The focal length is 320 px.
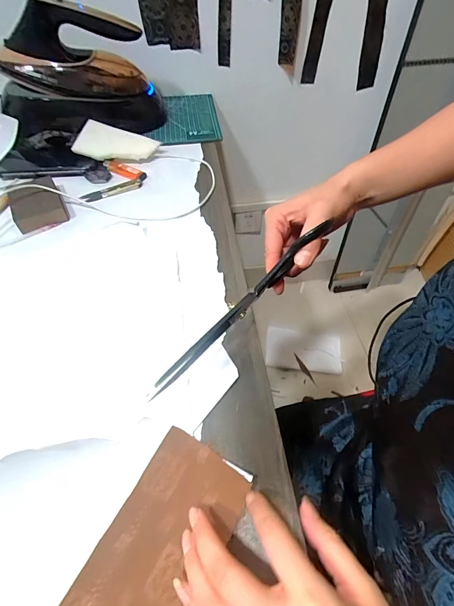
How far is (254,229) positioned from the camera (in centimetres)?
110.7

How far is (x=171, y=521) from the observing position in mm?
263

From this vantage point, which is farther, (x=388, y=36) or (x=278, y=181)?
(x=278, y=181)

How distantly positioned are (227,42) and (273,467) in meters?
0.823

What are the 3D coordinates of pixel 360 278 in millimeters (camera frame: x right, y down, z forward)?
(525, -95, 1271)

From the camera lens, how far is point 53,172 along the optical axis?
0.556m

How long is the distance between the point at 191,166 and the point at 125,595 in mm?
572

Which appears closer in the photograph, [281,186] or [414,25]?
[414,25]

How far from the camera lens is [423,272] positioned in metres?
1.358

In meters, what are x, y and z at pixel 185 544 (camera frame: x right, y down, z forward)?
(-0.029, 0.168, 0.224)

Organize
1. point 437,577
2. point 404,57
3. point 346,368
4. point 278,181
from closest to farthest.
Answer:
point 437,577
point 404,57
point 278,181
point 346,368

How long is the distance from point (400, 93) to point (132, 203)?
0.723m

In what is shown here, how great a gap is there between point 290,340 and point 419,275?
67.2 centimetres

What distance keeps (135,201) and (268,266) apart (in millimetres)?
292

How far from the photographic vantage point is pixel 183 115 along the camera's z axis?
2.286 feet

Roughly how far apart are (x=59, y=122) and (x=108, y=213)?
292 mm

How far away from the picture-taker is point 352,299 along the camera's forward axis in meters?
1.279

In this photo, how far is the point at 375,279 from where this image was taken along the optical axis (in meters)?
1.282

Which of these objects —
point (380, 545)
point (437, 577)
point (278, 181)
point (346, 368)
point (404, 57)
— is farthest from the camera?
point (346, 368)

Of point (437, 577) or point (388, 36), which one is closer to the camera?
point (437, 577)

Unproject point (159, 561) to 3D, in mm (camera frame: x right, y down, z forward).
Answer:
(-52, 199, 248)

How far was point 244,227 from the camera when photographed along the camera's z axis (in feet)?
3.593

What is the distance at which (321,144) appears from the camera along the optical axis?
91.9 centimetres
